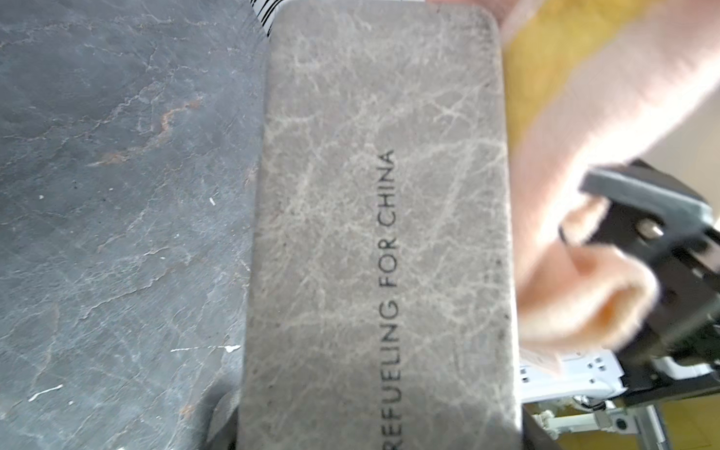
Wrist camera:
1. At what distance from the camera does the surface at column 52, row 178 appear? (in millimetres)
258 millimetres
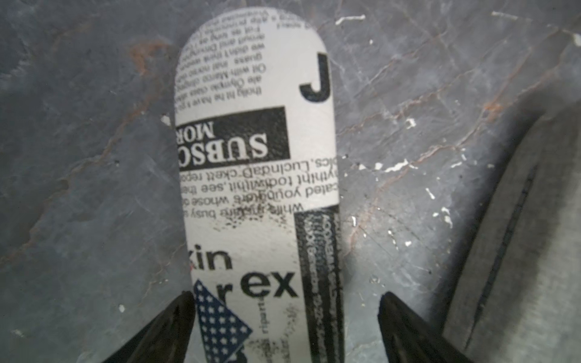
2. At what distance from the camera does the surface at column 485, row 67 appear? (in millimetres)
109 millimetres
